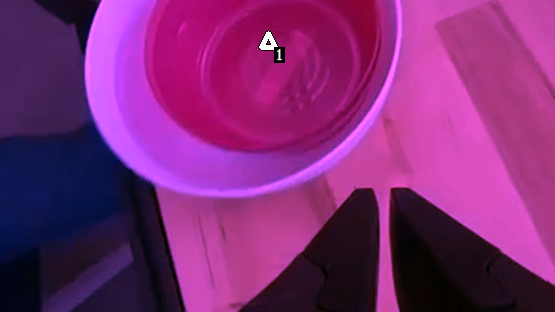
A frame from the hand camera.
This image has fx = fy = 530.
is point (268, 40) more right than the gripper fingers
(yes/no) No
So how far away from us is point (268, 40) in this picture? Approx. 30.3 centimetres
